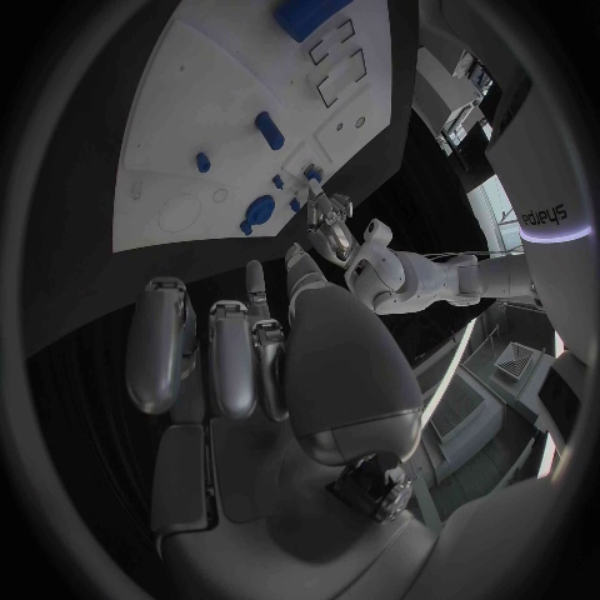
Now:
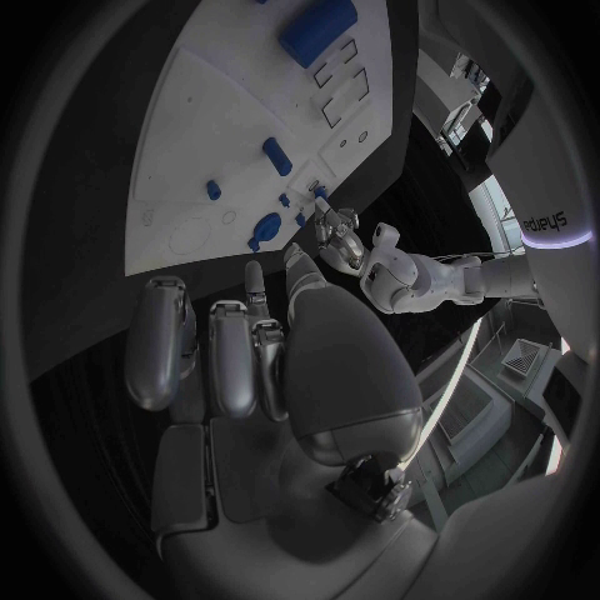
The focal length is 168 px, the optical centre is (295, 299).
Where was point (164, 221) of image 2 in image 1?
[153, 195]
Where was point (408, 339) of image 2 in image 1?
[401, 335]
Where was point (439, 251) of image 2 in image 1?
[435, 249]
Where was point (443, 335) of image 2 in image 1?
[437, 333]
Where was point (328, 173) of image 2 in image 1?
[323, 157]
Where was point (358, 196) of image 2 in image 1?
[355, 187]
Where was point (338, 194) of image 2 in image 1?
[334, 182]
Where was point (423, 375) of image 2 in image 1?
[415, 373]
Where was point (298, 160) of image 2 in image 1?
[292, 140]
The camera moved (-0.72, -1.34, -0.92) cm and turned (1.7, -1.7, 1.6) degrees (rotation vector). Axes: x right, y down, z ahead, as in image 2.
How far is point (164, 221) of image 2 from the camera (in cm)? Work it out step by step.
Match in image 1: (153, 195)
Lens distortion: too large to triangulate
Estimated depth ≈ 15.3 cm
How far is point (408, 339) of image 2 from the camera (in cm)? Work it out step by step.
Match in image 1: (401, 335)
Lens distortion: too large to triangulate
Estimated depth ≈ 116.8 cm
